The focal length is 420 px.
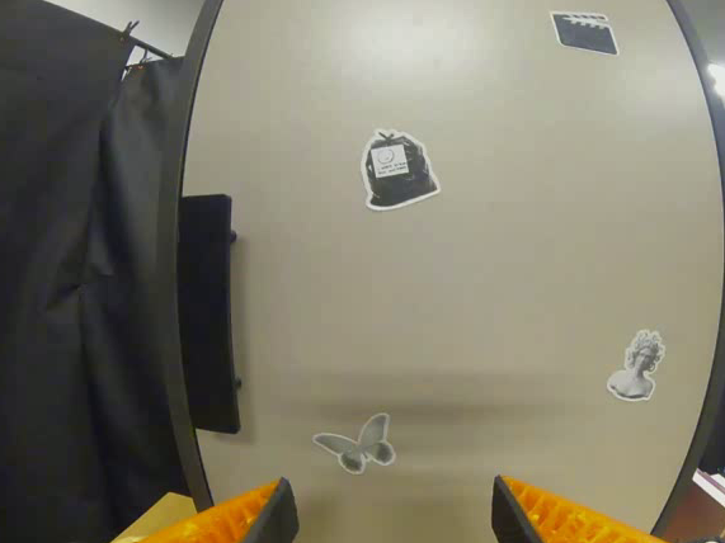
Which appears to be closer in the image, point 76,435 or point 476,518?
point 476,518

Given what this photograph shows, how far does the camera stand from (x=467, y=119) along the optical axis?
0.227 m

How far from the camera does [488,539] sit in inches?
8.91

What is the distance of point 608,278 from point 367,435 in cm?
18.3

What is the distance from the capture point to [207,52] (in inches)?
9.90

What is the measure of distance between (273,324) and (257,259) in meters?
0.045

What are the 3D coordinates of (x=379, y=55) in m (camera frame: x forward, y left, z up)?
(0.234, -0.007, 0.160)

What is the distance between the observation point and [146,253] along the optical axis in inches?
39.79

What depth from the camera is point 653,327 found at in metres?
0.211

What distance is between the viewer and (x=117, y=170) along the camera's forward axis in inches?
42.29

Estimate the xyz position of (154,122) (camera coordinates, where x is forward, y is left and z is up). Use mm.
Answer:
(1154, 682, 567)

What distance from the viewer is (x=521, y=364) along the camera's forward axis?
0.734ft

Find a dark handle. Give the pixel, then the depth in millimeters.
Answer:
(210, 311), 226 millimeters

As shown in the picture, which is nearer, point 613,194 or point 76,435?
point 613,194

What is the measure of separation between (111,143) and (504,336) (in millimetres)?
1358

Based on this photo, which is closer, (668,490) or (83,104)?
(668,490)

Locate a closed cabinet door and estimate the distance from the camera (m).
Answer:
[457,268], 0.228 m

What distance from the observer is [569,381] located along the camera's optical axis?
0.720 ft

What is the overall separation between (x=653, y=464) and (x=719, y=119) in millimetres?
293
